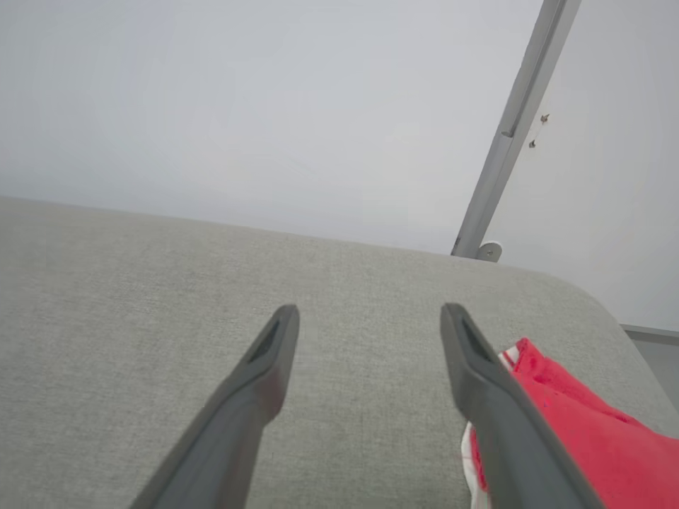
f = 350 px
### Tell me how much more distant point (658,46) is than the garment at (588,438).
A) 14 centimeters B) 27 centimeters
B

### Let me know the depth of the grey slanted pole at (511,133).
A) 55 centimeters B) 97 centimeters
A

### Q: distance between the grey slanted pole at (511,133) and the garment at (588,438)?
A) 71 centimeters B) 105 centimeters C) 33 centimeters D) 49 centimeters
D

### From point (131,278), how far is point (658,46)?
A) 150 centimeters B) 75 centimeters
B

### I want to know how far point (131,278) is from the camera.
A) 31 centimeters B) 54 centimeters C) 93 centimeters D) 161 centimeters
A

